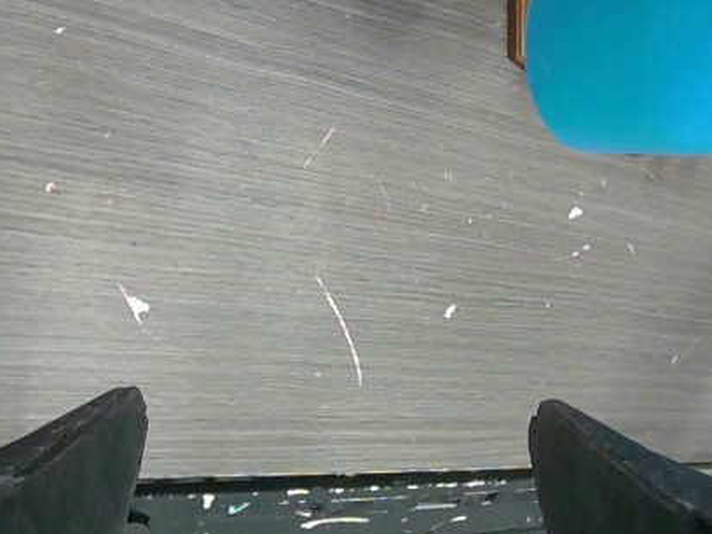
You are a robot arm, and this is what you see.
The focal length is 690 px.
Input: Who is nearer to the camera, the spot at column 199, row 372 or the spot at column 667, row 257?
Output: spot at column 199, row 372
Input: Distance of the spot at column 529, row 362 from the lens? (in m)
Output: 0.472
Input: Depth of the spot at column 430, row 93 from the viewer? (in m)
Output: 0.375
Input: The spot at column 205, row 34 is how far from the camera? (in m)
Output: 0.315
Input: Who's closer to the camera, the spot at column 210, row 229 or the spot at column 288, row 416?
Output: spot at column 210, row 229
